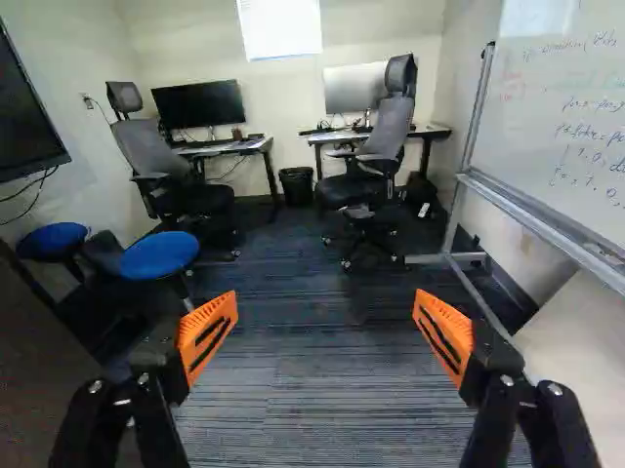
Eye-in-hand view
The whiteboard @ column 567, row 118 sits 68.3 centimeters from the camera.
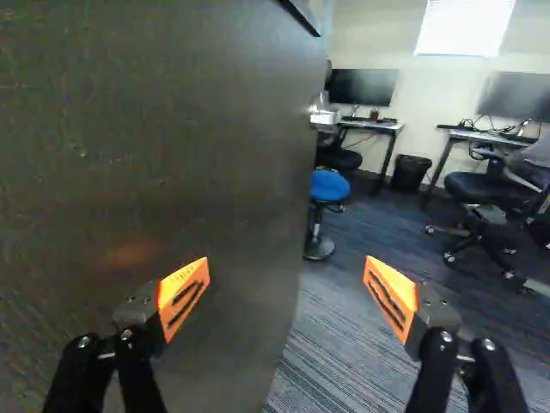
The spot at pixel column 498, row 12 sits 164.1 centimeters from the camera.
